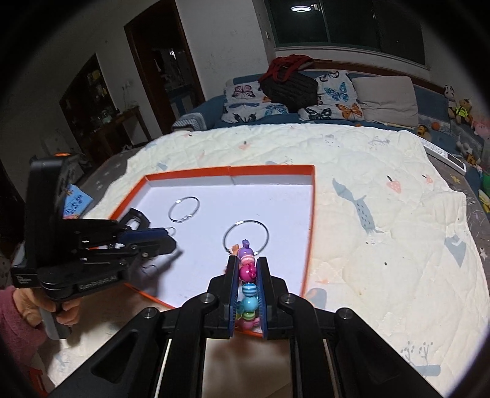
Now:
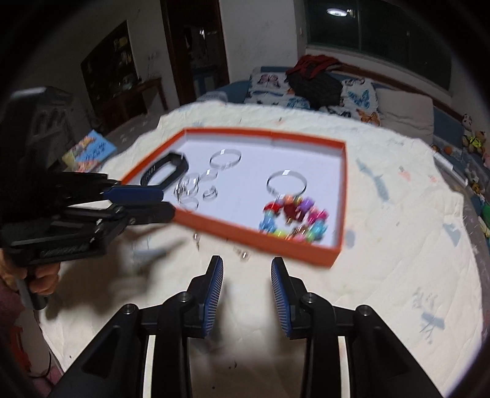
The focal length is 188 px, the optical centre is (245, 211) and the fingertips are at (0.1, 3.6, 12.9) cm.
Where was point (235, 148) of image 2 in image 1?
[193, 193]
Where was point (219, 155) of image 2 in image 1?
[177, 205]
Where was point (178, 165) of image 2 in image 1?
[140, 223]
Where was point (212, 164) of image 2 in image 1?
[171, 218]
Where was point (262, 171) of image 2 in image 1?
[221, 220]
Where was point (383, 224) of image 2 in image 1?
[368, 266]
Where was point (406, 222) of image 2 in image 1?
[399, 255]
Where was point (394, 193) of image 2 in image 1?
[383, 217]
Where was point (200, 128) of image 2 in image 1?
[160, 173]
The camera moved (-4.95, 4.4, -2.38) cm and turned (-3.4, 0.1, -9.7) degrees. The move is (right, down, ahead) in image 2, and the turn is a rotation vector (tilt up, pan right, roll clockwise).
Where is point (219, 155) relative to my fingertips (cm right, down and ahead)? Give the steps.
Same point in image 1: (177, 205)
Lens distortion: small
Without the rotation = (177, 205) rotated by (3.4, -0.1, 9.7) degrees = (179, 182)
Shift in x = 179 - 219 = -40 px
Pixels from centre = 179 - 245 = -66 px
Depth = (focal length × move right - pixels from centre × move ahead) / shift = (188 × (-4.95) - (-66) × (-2.38)) / (-40) = (-930.6 - 157.08) / (-40) = -1087.68 / (-40) = 27.2 cm
Right of the camera ≈ -4.0 cm
Down from the camera ≈ -8.4 cm
From the fingertips = (right, down, depth) - fingertips = (-4.0, -8.4, 27.2) - (0.1, 3.6, 12.9) = (-4.1, -12.0, 14.3) cm
Between the fingers? no
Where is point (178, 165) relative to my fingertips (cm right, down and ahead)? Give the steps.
Same point in image 1: (140, 223)
Lens distortion: too large to triangulate
Estimated depth ≈ 24.3 cm
Right of the camera ≈ -9.2 cm
Down from the camera ≈ -6.3 cm
From the fingertips = (right, down, depth) - fingertips = (-9.2, -6.3, 24.3) - (0.1, 3.6, 12.9) = (-9.3, -9.9, 11.4) cm
Between the fingers? no
